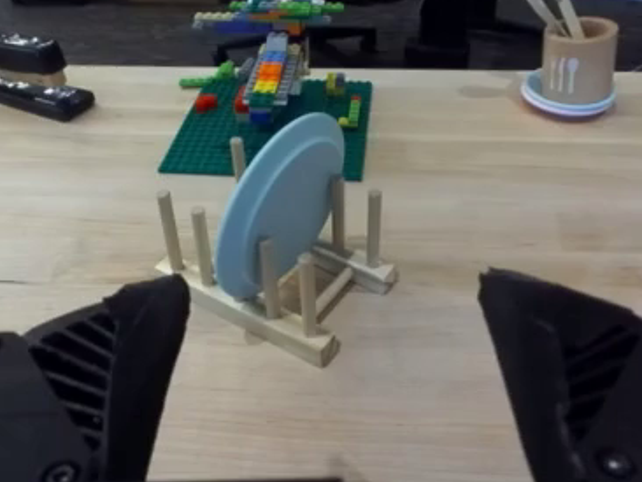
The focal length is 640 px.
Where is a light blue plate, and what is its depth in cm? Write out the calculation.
Position in the image: (278, 209)
Edges: (234, 297), (325, 115)
Size in pixels = √((325 - 234)² + (297 - 115)²) = 203 px
Real size ≈ 10.9 cm
Depth = focal length × real size / size in pixels = 640 × 10.9 / 203 = 34.4 cm
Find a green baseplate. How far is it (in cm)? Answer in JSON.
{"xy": [195, 156], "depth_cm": 51.9}
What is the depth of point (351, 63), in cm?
250.6
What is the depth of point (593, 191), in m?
0.48
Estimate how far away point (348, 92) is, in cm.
59.3
